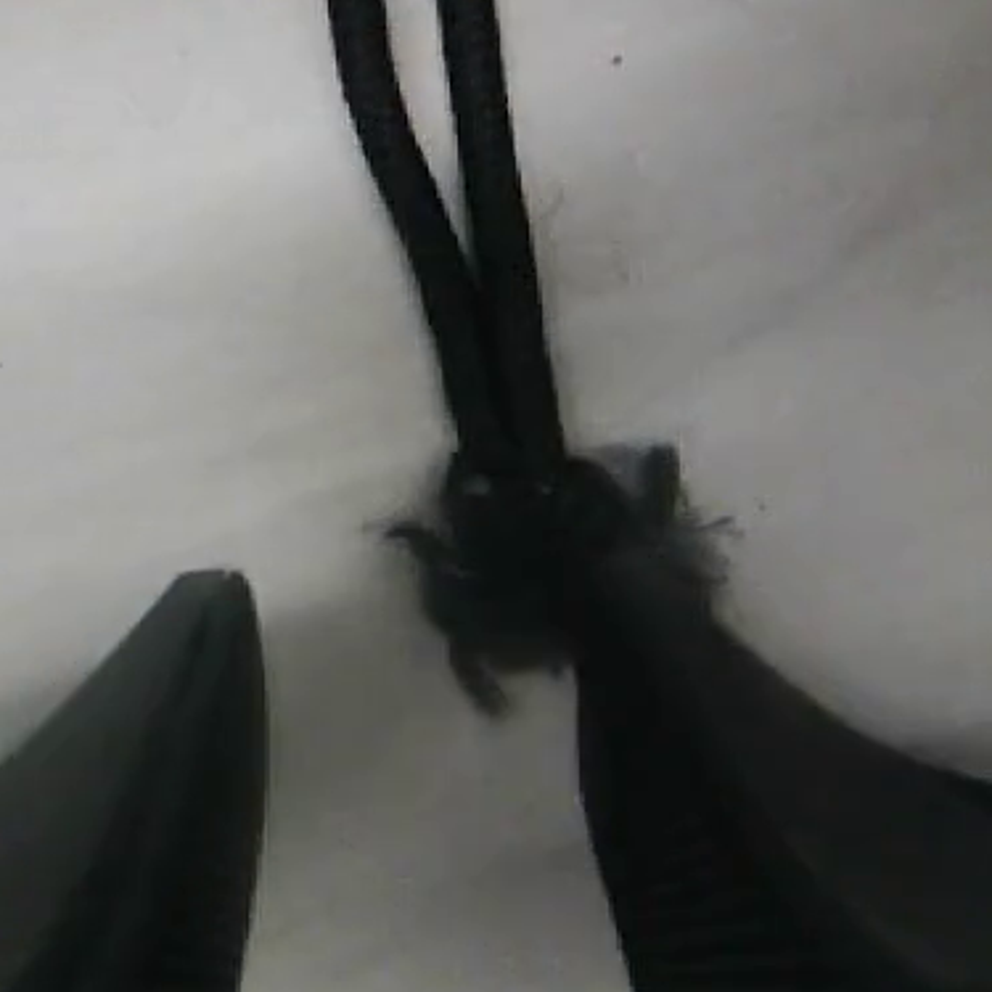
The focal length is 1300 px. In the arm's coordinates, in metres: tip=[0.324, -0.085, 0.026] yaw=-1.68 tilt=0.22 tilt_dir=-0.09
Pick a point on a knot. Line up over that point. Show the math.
Knot: pixel (519, 551)
Going straight down, the gripper lands at: (424, 566)
Error right in the image ≈ 0.013 m
Error up in the image ≈ 0.002 m
Image right, in the arm's axes = (cos(yaw), sin(yaw)) = (cos(-1.68), sin(-1.68)) = (-0.109, -0.994)
Image up, in the arm's axes = (-sin(yaw), cos(yaw)) = (0.994, -0.109)
Move = error right × image right + error up × image up = 0.013 × (-0.109, -0.994) + 0.002 × (0.994, -0.109) = (0.001, -0.013) m
New position = tip + move = (0.324, -0.085) + (0.001, -0.013) = (0.325, -0.098) m
Distance to move = √(0.001² + (-0.013)²) = 0.013 m
Lined up before moving (within 0.02 m)? 0.013 < 0.02, so yes
